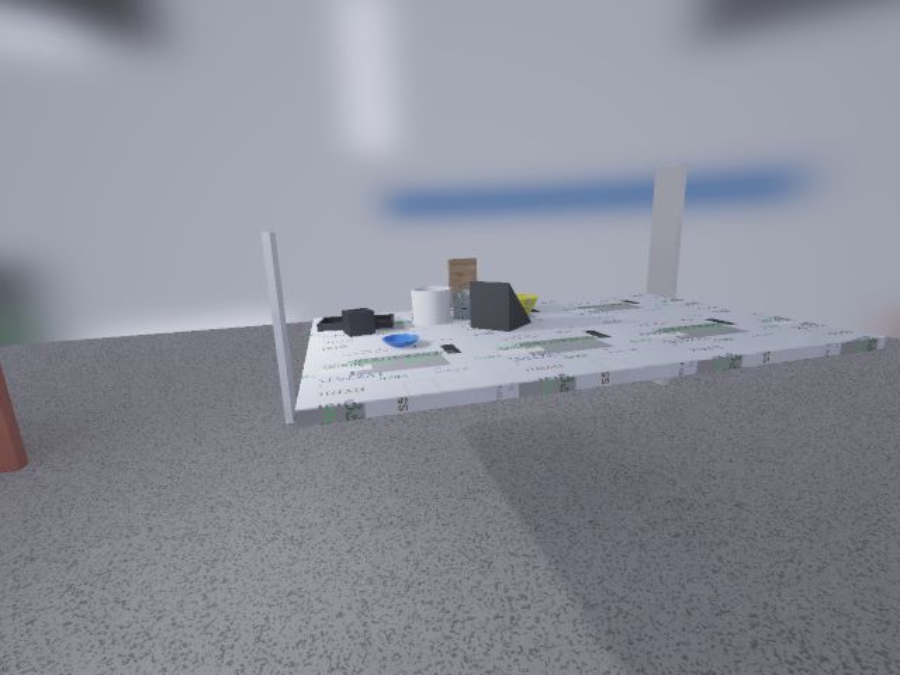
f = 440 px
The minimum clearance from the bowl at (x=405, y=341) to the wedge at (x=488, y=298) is 196 mm.
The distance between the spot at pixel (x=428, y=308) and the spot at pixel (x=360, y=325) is 202 mm.
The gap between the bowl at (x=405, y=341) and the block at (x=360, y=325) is 110 mm.
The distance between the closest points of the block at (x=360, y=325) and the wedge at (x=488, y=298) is 258 mm.
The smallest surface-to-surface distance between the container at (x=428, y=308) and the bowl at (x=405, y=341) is 178 mm.
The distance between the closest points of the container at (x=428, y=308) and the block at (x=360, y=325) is 139 mm.
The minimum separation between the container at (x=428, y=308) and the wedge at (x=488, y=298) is 92 mm.
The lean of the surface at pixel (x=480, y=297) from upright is 0 deg.
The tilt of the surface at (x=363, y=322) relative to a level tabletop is 90 deg.
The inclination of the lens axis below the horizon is 14 deg.
